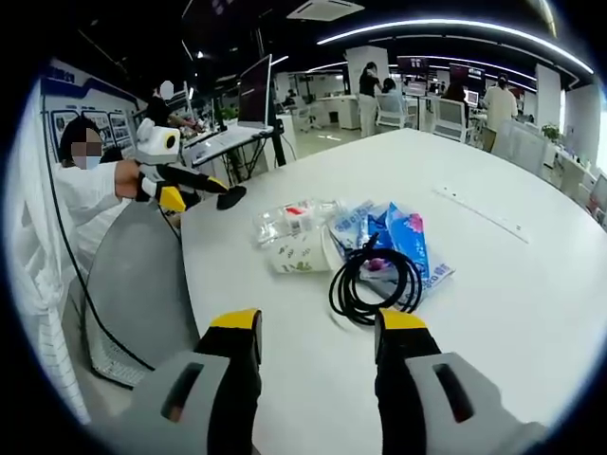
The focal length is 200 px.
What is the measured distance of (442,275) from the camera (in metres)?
0.234

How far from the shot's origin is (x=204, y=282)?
31.0cm

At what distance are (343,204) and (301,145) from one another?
3.342 m

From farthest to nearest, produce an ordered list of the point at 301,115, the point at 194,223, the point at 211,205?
the point at 301,115, the point at 211,205, the point at 194,223

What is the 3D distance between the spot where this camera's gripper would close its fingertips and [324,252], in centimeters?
13.1

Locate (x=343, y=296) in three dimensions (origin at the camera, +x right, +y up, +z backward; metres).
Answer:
(0.042, -0.101, -0.259)

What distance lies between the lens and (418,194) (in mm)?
434

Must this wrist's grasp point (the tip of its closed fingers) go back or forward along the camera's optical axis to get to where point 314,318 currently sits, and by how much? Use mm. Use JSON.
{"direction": "forward", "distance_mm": 116}

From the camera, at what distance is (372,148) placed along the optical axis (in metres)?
0.731

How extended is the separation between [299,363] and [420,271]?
20.4 cm

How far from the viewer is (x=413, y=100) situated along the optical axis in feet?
9.090

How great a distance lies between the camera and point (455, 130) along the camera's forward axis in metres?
1.801

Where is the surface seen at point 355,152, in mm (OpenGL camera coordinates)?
(158, 265, -715)

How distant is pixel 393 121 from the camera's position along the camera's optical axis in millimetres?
2524

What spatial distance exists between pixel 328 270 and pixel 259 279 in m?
0.115

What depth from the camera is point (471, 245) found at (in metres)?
0.283

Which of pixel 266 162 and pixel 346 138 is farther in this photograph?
pixel 346 138

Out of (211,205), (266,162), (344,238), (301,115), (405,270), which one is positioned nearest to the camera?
(405,270)

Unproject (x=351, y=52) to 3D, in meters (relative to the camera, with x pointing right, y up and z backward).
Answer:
(1.079, 4.808, -4.080)

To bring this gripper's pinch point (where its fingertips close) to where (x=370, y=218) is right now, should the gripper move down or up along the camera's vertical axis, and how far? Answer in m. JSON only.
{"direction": "up", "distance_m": 0.062}

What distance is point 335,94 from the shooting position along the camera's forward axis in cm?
472.7

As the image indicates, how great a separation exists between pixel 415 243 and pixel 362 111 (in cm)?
357.2

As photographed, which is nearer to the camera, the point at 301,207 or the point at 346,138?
the point at 301,207

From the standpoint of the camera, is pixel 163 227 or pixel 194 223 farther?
pixel 194 223

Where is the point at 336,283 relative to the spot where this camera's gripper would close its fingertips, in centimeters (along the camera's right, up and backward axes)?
(2.2, -3.5, -15.5)

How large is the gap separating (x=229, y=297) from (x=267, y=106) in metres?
0.521

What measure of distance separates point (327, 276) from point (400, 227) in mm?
141
